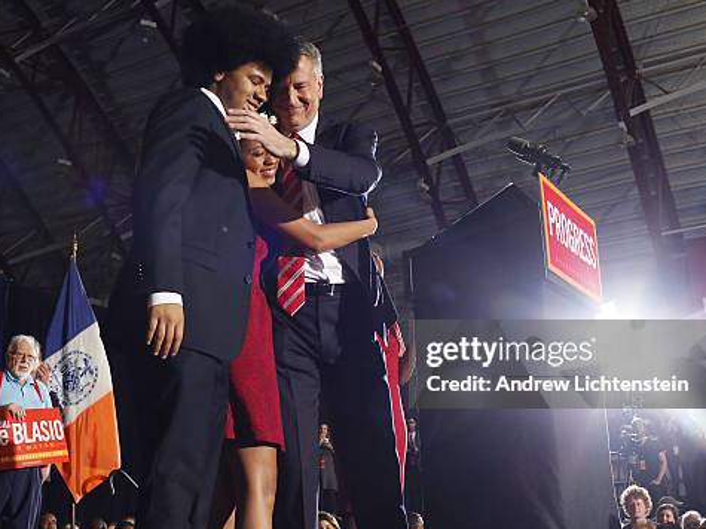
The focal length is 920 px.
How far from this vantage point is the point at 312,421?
2.06m

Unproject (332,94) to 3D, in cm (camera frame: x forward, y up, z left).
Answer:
(1254, 233, 29)

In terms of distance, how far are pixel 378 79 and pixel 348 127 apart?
983 centimetres

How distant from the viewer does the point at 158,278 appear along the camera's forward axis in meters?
1.73

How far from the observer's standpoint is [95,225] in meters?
14.3

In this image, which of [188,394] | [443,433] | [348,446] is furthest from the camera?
[443,433]

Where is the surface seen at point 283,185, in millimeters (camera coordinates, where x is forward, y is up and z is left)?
(2204, 192, 168)

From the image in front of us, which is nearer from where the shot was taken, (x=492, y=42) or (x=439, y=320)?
(x=439, y=320)

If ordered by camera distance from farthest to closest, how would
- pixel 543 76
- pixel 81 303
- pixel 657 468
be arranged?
pixel 543 76 → pixel 657 468 → pixel 81 303

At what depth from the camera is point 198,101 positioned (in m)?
1.90

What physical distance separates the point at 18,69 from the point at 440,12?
5.78 metres

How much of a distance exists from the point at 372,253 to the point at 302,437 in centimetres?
56

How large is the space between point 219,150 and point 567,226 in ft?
5.17

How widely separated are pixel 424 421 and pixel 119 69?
1086 centimetres

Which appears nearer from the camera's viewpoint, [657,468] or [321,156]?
[321,156]

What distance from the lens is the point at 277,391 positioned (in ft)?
6.59

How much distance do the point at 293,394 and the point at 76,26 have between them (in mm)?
10782

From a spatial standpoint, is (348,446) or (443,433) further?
(443,433)

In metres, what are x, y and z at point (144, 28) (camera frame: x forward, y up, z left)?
(11.90, 3.07, 2.72)

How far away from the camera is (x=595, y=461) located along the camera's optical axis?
2955mm

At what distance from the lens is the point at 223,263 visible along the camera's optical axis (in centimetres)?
187

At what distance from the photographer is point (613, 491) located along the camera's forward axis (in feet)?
9.87

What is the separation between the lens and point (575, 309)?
3016 millimetres
